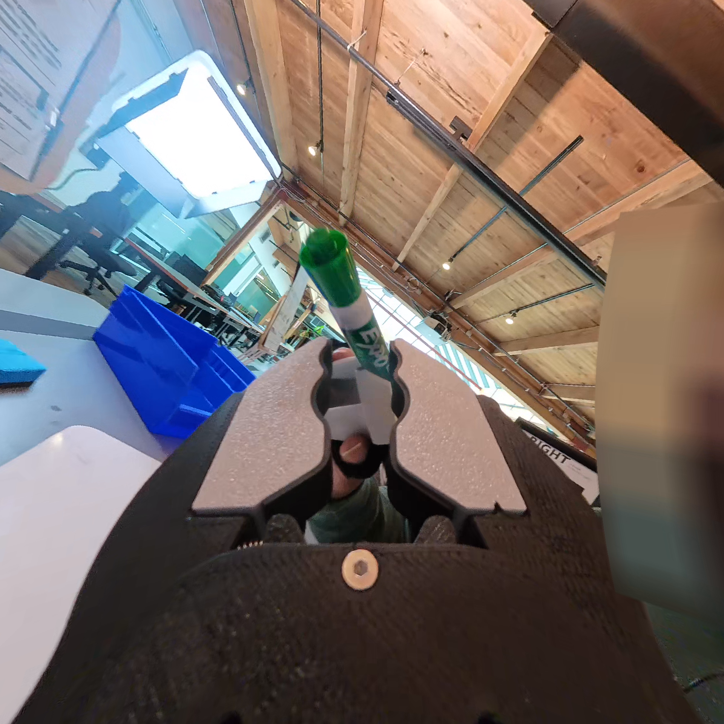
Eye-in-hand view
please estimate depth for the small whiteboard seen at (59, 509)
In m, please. About 0.218 m.
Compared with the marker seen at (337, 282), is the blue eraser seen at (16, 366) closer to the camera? No.
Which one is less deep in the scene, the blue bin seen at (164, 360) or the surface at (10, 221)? The blue bin seen at (164, 360).
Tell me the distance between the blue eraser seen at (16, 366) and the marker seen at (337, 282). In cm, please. About 36.5 cm.
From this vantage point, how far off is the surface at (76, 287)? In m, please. About 3.075 m.
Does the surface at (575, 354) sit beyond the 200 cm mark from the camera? Yes.
